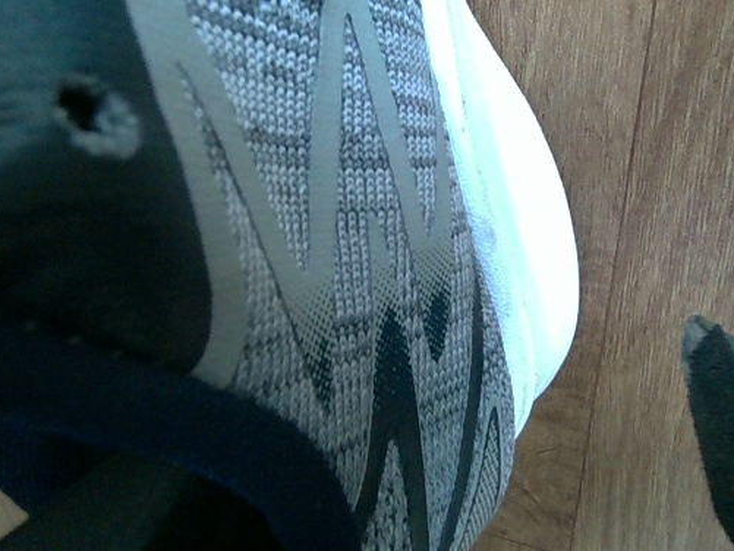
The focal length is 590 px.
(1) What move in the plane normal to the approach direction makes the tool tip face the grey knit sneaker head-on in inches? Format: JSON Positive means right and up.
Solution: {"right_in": -1.1, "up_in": 1.7}
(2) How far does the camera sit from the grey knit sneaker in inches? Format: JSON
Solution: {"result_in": 1.8}
